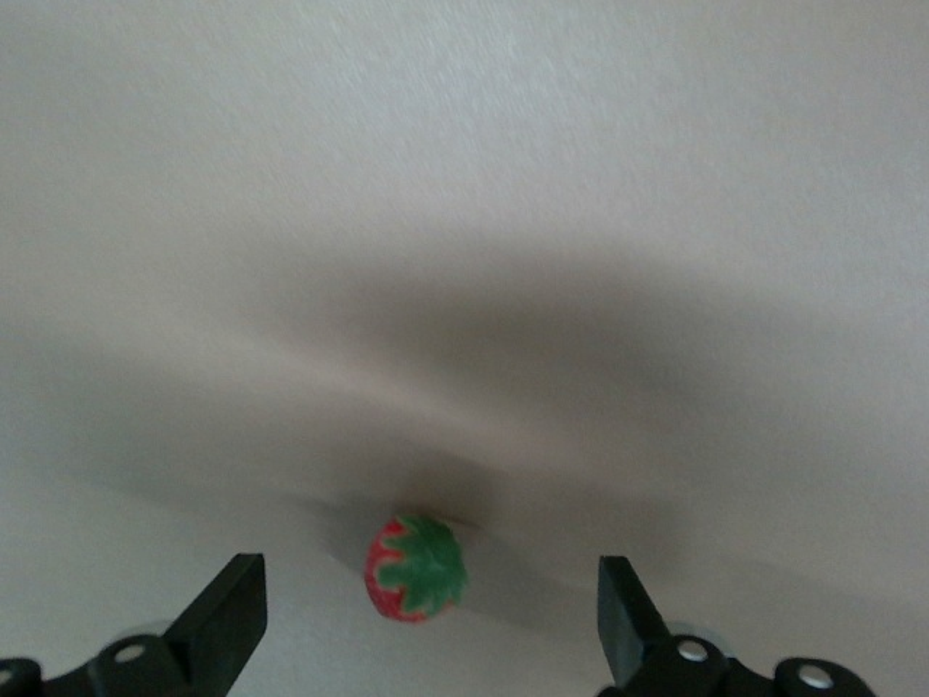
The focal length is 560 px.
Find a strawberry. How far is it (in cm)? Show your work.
Position in the image: (417, 568)
Endpoints: (406, 620), (426, 516)
Apparent size = sqrt((426 - 406)^2 + (620 - 516)^2) = 106 px
Actual size ≈ 3.1 cm
Distance from the camera = focal length * actual size / apparent size = 560 * 3.1 / 106 = 16.4 cm
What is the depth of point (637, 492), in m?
0.177
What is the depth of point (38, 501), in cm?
19.3
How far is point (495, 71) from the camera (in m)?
0.146
